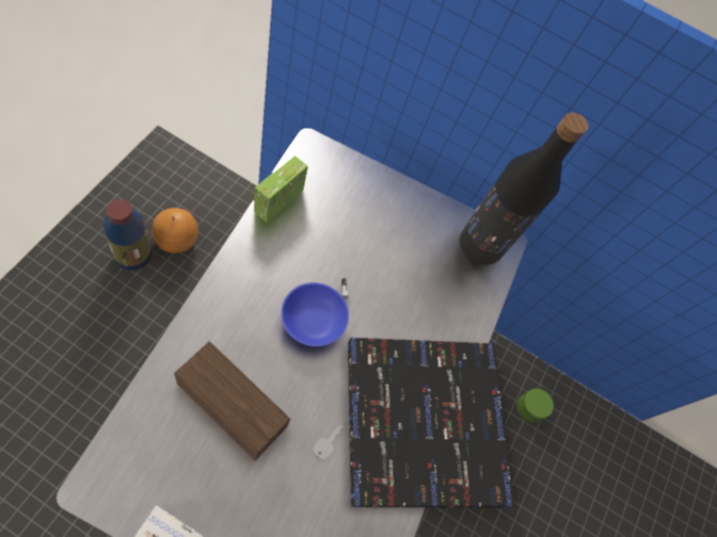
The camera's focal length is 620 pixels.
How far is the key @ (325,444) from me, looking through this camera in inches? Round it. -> 32
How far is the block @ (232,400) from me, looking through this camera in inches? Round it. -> 30
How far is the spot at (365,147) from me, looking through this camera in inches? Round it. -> 52
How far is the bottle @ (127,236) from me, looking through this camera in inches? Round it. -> 31
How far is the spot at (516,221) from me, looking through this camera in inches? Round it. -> 34
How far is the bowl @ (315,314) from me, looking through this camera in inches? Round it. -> 35
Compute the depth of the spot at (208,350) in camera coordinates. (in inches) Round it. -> 31
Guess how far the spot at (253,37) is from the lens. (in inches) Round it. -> 75
